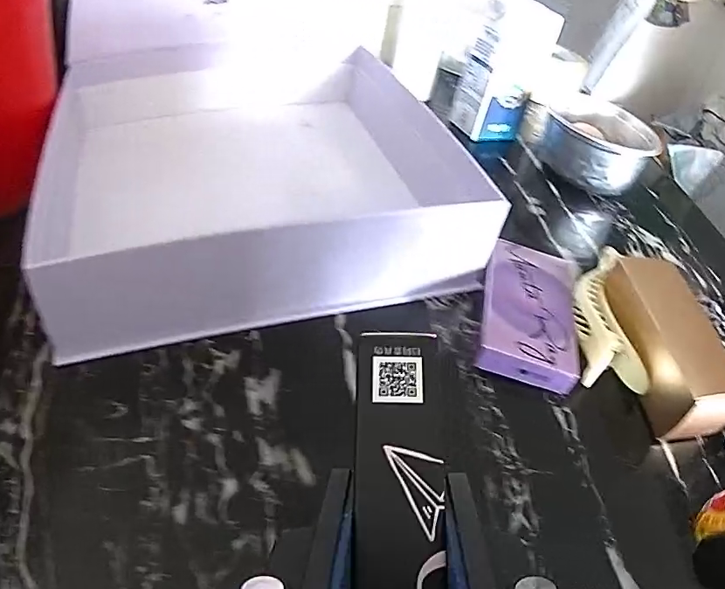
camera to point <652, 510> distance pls About 8.2 inches.
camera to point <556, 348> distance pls About 9.8 inches.
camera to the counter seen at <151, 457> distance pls About 7.7 inches.
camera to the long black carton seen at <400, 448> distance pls About 4.2 inches.
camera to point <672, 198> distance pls About 17.0 inches.
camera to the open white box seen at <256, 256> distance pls About 8.8 inches.
